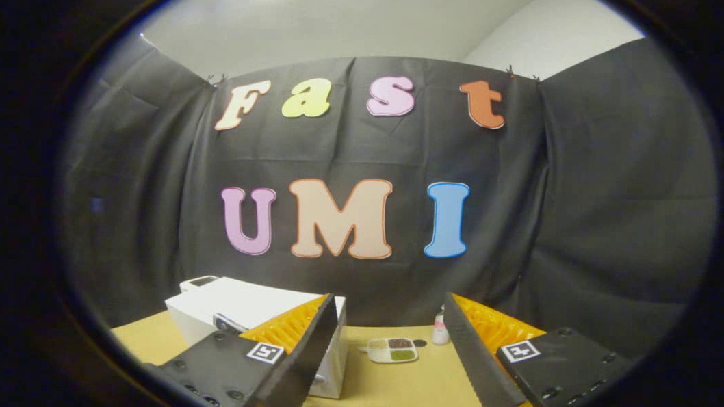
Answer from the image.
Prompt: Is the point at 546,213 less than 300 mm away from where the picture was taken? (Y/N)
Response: N

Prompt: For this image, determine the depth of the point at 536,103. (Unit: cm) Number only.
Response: 65

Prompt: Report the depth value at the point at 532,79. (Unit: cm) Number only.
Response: 66

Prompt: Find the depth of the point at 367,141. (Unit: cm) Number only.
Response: 77

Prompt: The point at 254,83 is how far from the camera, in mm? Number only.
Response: 827

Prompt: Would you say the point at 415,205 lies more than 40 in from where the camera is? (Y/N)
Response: N

